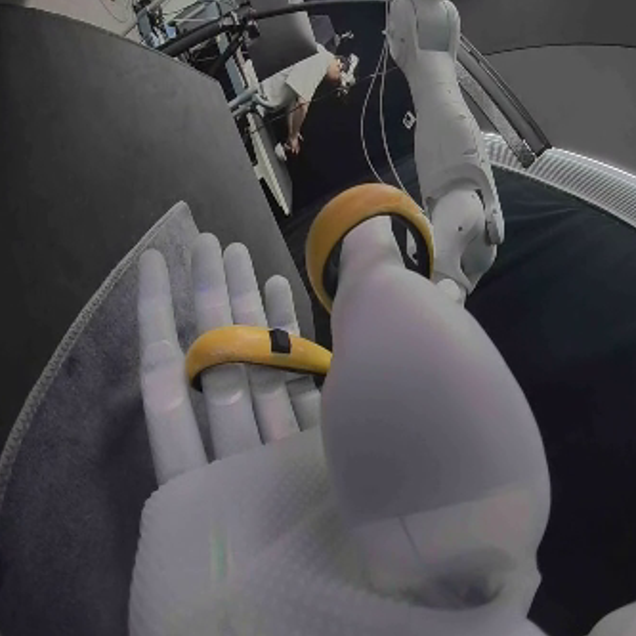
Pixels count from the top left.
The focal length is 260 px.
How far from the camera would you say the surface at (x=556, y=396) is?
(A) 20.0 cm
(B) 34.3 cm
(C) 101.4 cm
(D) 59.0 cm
D
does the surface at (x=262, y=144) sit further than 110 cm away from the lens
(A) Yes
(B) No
A
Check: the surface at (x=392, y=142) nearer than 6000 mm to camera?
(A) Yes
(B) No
A
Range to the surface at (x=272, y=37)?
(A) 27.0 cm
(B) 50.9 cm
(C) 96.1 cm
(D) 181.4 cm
C
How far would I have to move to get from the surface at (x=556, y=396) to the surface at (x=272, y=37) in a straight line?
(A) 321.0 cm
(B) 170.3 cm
B
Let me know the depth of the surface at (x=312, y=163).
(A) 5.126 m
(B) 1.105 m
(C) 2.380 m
C
